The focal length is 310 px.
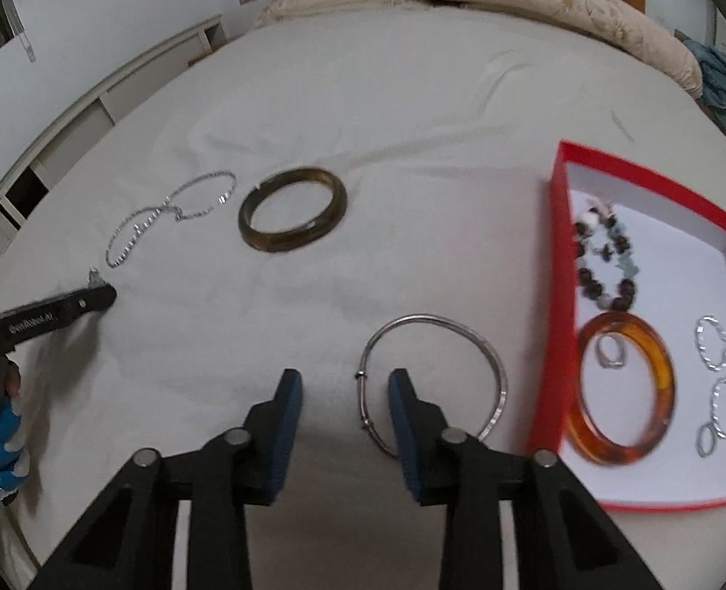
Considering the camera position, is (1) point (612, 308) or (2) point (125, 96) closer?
(1) point (612, 308)

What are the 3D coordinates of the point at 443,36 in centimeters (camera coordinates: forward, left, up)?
(42.7, -16.2, 48.8)

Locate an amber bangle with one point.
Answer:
[624, 391]

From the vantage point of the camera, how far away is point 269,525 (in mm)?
102

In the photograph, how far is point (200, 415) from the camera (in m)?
0.13

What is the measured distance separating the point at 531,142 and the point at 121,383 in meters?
0.35

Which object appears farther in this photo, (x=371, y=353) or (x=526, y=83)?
(x=526, y=83)

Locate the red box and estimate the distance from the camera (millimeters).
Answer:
[560,257], 136 millimeters

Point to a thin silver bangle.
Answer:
[431,376]

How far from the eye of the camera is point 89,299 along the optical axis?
0.17 meters

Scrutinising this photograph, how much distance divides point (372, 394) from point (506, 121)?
0.26 metres

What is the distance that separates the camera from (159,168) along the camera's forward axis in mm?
281

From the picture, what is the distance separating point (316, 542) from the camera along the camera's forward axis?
9.7 cm

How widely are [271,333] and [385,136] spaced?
0.18 m

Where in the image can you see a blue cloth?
(717, 79)

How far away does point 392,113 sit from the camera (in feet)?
0.83

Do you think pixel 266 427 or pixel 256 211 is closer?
pixel 266 427

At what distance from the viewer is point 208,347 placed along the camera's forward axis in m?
0.15

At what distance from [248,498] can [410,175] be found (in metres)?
0.20

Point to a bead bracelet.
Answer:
[605, 253]

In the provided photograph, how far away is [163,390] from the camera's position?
14.1 centimetres

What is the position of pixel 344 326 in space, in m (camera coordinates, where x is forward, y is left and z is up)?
(0.149, 0.009, -0.015)
